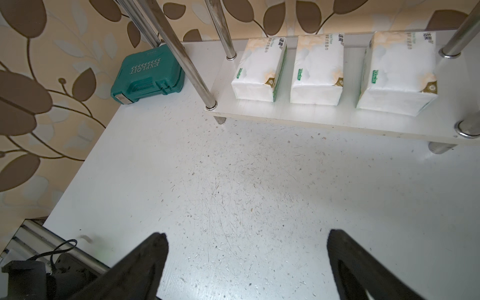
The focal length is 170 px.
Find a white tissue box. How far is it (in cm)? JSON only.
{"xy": [255, 80], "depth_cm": 33.9}
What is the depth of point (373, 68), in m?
0.28
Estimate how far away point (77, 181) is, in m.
0.51
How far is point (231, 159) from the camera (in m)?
0.42
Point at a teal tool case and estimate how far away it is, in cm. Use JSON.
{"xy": [150, 73], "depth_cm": 55.1}
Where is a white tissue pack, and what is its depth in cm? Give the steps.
Pixel: (399, 79)
Endpoints: (395, 113), (406, 32)
Size in the image = √((406 − 395)² + (113 − 32)²) = 82 px
Real size ≈ 13.7 cm
Distance = focal length × real size ÷ size in the image = 170 × 13.7 ÷ 82 = 28.4 cm
